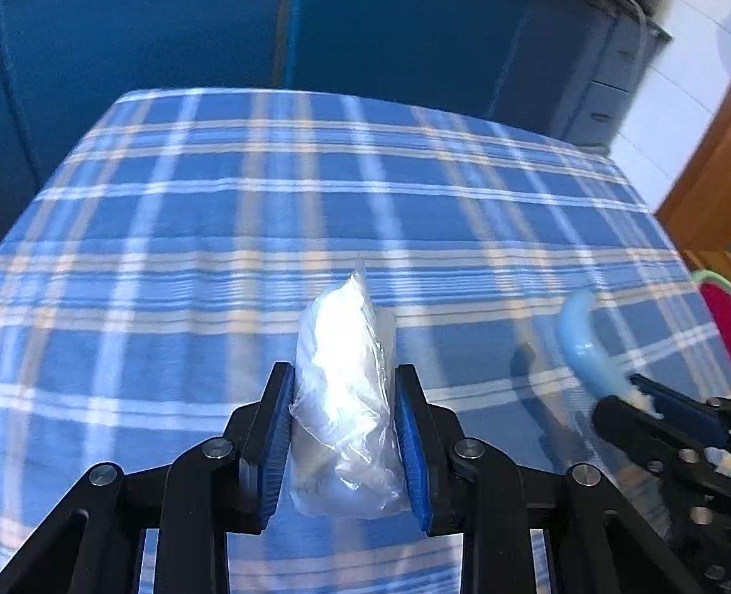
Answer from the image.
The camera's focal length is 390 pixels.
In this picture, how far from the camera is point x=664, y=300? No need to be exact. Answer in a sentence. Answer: From where the picture was taken, point x=664, y=300 is about 10 inches away.
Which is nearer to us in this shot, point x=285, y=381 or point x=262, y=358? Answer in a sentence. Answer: In the comparison between point x=285, y=381 and point x=262, y=358, the closer to the camera is point x=285, y=381.
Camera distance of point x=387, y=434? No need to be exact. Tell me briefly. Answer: Point x=387, y=434 sits 4 inches from the camera.
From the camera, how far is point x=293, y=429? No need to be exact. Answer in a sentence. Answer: The distance between the camera and point x=293, y=429 comes out to 4 inches.
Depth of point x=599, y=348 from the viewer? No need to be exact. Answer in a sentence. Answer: The estimated depth of point x=599, y=348 from the camera is 6 inches.
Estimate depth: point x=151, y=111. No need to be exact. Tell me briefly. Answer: From the lens, point x=151, y=111 is about 11 inches away.
